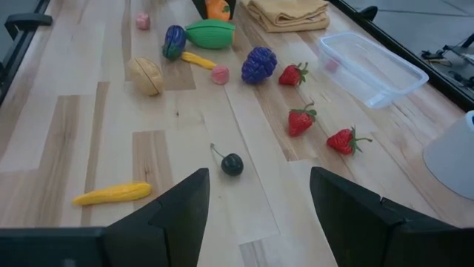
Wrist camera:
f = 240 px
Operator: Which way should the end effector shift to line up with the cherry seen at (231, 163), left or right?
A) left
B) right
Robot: A)
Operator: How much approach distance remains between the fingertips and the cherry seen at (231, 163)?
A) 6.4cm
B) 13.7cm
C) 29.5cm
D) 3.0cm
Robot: B)
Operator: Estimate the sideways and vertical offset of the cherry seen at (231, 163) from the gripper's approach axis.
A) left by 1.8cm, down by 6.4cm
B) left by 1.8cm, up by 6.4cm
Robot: A)
